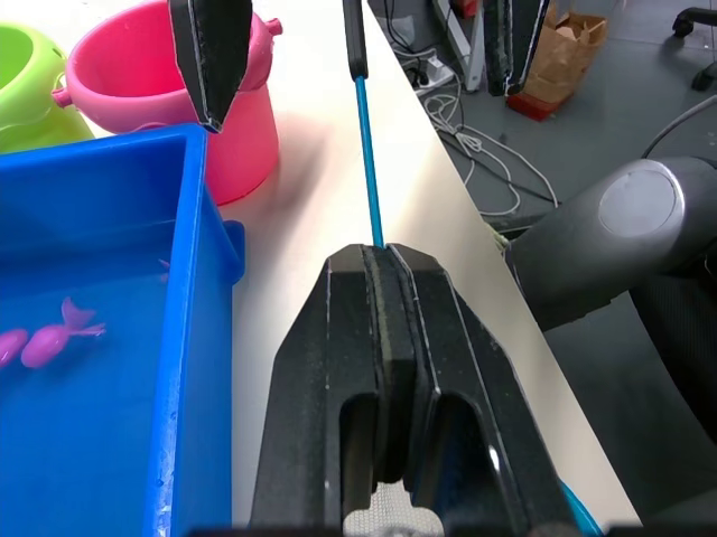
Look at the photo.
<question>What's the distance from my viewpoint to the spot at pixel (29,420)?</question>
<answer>20.7 centimeters or so.</answer>
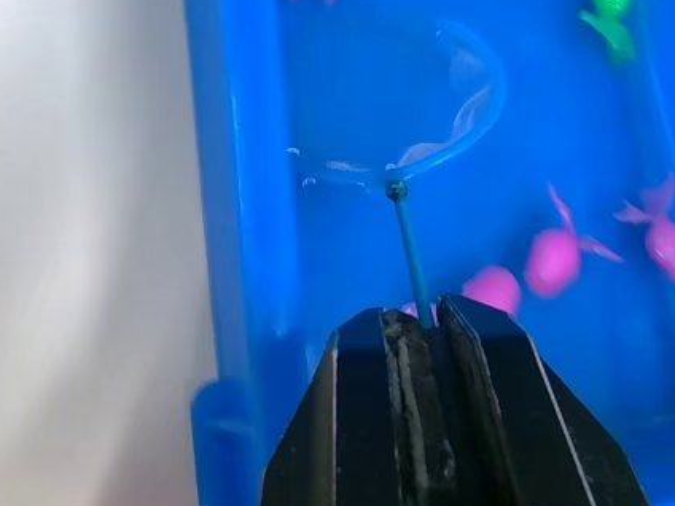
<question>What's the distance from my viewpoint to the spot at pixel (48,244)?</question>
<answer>17.4 centimeters or so.</answer>
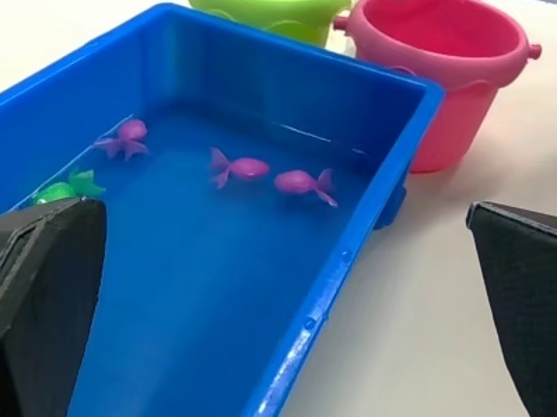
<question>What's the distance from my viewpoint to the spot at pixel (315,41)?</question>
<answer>36.8 centimeters or so.</answer>
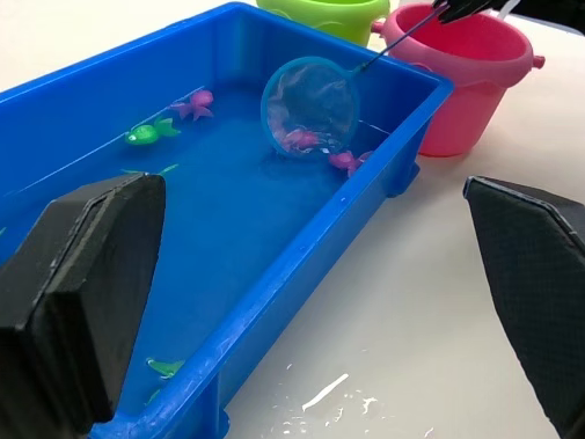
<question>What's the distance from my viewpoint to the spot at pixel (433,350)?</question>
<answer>24.7 centimeters or so.</answer>
